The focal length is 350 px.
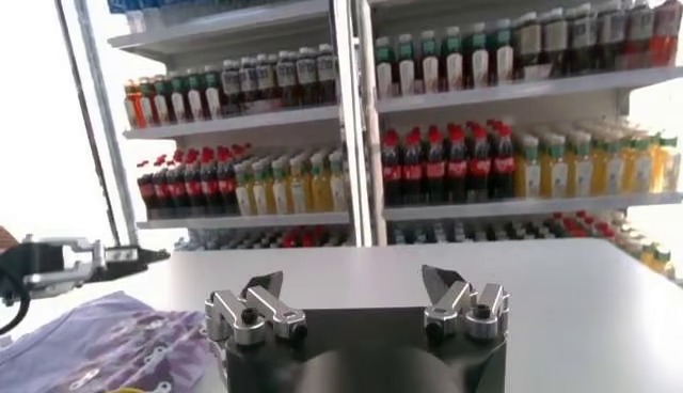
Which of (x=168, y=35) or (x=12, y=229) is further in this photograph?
(x=12, y=229)

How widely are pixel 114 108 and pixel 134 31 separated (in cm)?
92.6

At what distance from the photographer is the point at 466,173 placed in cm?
113.8

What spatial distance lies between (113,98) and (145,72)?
41.0cm

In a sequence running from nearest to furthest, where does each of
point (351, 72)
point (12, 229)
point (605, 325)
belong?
point (605, 325) → point (351, 72) → point (12, 229)

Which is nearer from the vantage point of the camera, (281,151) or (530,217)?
(530,217)

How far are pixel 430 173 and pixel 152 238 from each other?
184.2cm

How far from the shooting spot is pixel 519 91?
1.03 metres

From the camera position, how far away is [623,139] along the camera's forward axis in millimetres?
1017

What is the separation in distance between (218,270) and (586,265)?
0.62m

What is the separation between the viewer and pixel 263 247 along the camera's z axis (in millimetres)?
1419

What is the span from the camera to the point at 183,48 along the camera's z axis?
1482 mm

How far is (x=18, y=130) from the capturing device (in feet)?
7.25

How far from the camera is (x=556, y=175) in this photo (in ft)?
3.50

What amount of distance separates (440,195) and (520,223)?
37.5 cm

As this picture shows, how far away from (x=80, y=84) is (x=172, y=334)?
4.007 feet

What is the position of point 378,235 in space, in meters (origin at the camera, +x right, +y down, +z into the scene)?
(0.111, 0.117, 1.201)

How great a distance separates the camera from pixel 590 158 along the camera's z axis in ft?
3.43

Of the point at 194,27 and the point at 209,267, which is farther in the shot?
the point at 194,27

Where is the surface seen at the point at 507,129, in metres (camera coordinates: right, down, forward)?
(0.506, -0.221, 1.102)

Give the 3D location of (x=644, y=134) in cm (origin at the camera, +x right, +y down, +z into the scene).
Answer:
(86.0, -19.2, 101.1)

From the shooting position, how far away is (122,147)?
209.0 centimetres

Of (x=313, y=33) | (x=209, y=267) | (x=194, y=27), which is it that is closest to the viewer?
(x=209, y=267)
